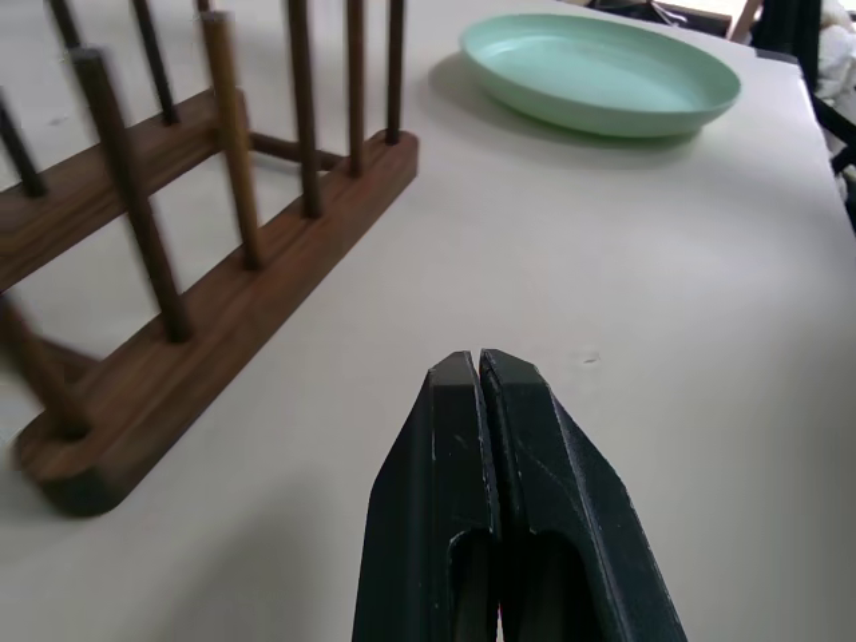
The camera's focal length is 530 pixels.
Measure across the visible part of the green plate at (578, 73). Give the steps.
Actual span ≈ 18.2 cm
Endpoints: (465, 55), (736, 98)
Span in the image = √((736 − 465)² + (98 − 55)²) = 274 px
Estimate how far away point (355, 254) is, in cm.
22.2
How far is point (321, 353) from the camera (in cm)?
18.1
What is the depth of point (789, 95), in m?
0.423
